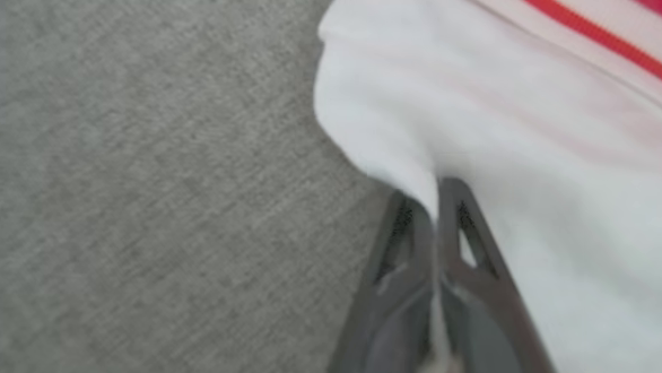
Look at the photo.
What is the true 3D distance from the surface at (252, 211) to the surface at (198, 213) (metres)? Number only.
0.010
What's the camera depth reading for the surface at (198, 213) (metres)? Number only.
0.117
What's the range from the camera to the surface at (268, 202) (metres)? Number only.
0.117
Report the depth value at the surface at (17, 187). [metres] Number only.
0.119
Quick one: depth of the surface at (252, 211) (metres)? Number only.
0.117
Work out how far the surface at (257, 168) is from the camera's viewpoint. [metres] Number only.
0.118
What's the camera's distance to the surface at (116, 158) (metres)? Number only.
0.119
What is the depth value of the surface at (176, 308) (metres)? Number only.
0.115
